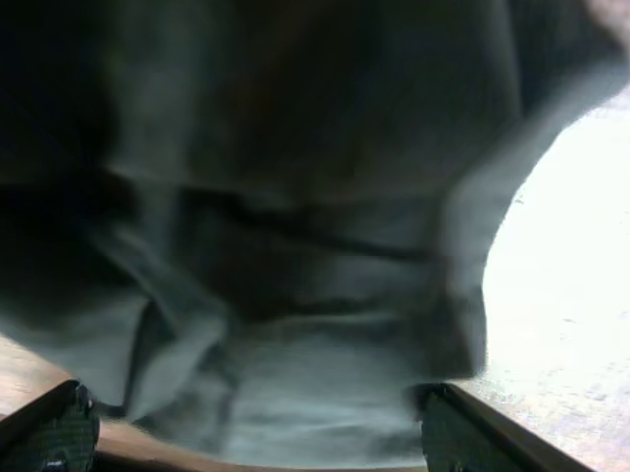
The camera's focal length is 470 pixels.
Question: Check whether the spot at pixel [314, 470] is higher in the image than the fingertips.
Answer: no

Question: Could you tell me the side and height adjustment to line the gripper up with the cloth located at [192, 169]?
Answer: 1.7 centimetres to the left, then 3.8 centimetres up

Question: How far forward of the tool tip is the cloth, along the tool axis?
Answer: roughly 4.4 centimetres

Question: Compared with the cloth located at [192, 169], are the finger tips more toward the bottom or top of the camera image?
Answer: bottom

